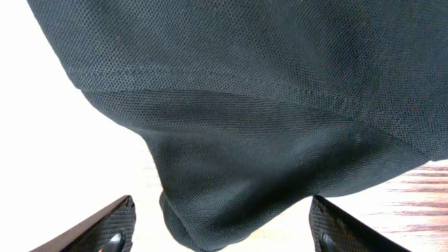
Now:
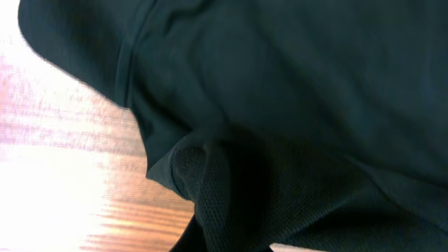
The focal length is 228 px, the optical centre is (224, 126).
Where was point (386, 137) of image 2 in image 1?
out of view
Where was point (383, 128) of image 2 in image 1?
out of view
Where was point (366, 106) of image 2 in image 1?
out of view
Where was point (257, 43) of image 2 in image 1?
out of view
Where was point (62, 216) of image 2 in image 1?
out of view
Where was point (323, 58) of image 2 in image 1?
out of view
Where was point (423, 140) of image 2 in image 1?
out of view
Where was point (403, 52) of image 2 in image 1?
out of view
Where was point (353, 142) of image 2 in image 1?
out of view
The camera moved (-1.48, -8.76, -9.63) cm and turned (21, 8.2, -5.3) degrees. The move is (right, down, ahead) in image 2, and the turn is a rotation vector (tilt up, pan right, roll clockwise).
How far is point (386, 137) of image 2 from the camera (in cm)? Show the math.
Same point in image 1: out of view, so can't triangulate
Depth: about 19.3 cm
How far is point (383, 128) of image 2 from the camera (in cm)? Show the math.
Same point in image 1: out of view, so can't triangulate
Depth: about 19.1 cm
